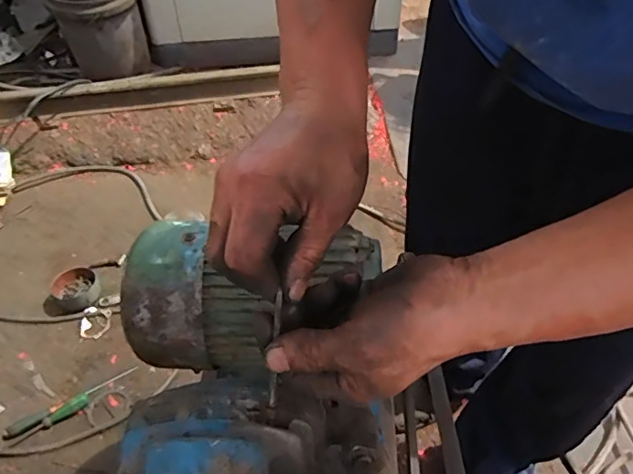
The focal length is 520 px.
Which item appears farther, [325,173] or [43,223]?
[43,223]

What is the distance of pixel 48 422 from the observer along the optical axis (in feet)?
3.738

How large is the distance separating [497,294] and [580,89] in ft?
0.516

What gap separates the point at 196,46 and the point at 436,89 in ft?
5.904

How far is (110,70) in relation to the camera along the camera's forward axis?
2013 millimetres

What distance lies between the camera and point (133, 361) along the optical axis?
4.093ft

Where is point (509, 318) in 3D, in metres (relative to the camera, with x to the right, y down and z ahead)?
(0.105, 0.044, 0.275)

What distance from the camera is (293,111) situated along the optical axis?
1.028 feet

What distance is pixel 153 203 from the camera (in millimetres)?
1657

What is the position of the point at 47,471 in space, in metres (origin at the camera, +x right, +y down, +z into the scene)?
(-0.538, 0.472, 1.078)

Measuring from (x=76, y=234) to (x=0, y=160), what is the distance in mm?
448

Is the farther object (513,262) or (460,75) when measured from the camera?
(460,75)

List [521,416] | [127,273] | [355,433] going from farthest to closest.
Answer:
[521,416]
[127,273]
[355,433]

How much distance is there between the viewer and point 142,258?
0.567m

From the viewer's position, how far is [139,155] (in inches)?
70.09

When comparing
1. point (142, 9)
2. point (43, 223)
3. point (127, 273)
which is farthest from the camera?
point (142, 9)

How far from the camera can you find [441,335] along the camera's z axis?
27.6 cm

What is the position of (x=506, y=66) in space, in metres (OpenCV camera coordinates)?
(0.171, -0.153, 0.456)

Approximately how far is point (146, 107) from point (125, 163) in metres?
0.214

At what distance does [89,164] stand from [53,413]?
89.9 centimetres

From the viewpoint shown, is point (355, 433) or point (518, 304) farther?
point (355, 433)

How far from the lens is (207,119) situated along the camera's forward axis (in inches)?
72.00

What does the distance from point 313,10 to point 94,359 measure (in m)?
1.172
